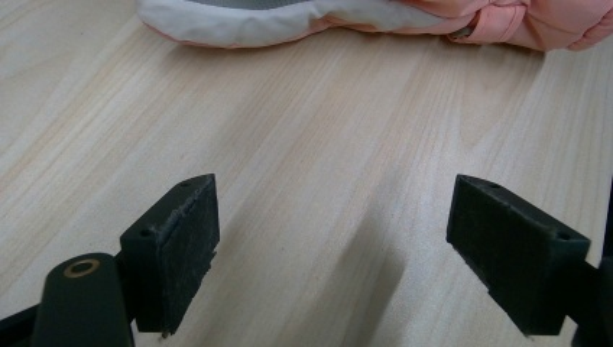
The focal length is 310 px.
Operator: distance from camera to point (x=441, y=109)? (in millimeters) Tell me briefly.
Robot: Point (x=441, y=109) sits 148 mm from the camera.
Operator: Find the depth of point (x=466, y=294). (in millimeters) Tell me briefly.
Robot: The distance from the camera to point (x=466, y=294) is 118 mm.
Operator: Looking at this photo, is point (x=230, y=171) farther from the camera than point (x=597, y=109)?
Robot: nope
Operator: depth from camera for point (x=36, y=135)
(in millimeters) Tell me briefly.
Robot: Point (x=36, y=135) appears at a camera distance of 118 mm.
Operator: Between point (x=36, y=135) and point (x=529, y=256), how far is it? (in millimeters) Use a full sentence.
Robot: The vector from point (x=529, y=256) to point (x=36, y=135) has a length of 162 mm.
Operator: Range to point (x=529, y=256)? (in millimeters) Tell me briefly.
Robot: The z-distance from the camera to point (x=529, y=256) is 67 mm.
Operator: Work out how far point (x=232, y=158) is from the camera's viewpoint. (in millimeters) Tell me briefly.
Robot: The depth at point (x=232, y=158) is 126 mm.
